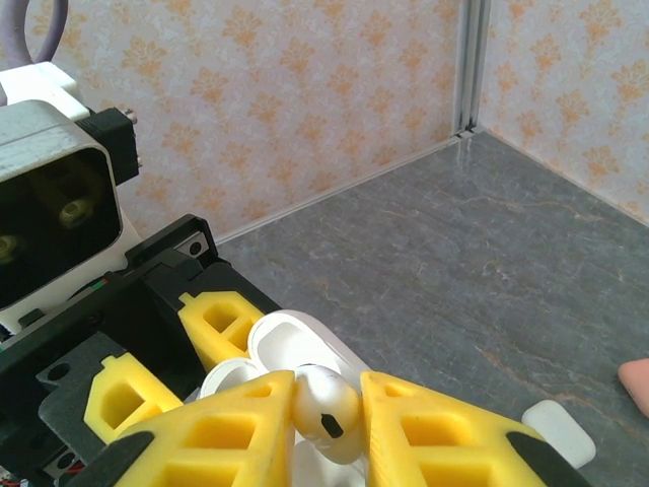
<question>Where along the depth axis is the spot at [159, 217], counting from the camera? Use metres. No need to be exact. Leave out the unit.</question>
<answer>0.68</answer>
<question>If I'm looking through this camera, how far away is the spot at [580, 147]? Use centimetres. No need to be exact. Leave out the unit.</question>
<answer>63</answer>
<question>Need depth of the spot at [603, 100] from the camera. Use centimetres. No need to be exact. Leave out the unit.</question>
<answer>56</answer>
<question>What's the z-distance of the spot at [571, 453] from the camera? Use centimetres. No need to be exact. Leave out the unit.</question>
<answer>36</answer>
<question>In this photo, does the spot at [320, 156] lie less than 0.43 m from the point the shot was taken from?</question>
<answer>No</answer>
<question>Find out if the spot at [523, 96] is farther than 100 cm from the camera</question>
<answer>No</answer>
